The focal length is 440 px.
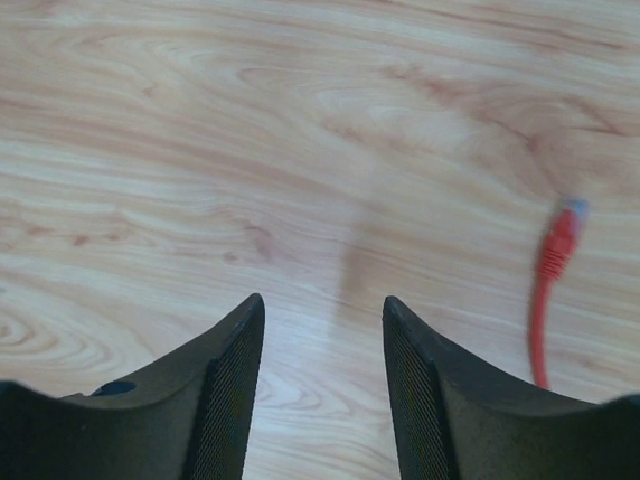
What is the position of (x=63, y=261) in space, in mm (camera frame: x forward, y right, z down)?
(271, -159, 13)

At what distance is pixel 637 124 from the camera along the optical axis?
22.4cm

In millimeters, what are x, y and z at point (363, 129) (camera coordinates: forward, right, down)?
(245, 24, -62)

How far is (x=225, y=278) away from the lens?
0.255 meters

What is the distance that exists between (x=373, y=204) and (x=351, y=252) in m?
0.029

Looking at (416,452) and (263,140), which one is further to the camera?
(263,140)

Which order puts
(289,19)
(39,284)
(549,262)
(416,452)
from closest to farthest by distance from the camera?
(416,452)
(549,262)
(289,19)
(39,284)

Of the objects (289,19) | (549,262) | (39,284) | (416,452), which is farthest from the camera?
(39,284)

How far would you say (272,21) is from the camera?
25.3 centimetres

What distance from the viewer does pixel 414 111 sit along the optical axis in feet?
0.791

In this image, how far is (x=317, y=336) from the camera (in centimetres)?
24.7

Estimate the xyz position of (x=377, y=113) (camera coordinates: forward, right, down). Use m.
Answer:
(0.244, 0.032, -0.070)

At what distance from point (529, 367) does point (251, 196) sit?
0.181 meters

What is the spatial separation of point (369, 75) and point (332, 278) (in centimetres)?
11.5

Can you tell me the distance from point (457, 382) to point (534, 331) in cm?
17.8

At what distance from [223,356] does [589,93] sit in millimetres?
235

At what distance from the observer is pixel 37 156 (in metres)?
0.274

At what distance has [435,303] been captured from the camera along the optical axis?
238 millimetres

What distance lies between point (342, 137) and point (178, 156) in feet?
0.322

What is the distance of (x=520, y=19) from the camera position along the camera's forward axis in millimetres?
234

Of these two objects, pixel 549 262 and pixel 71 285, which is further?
pixel 71 285

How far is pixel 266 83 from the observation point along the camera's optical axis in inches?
9.98

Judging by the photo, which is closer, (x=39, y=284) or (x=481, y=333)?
(x=481, y=333)
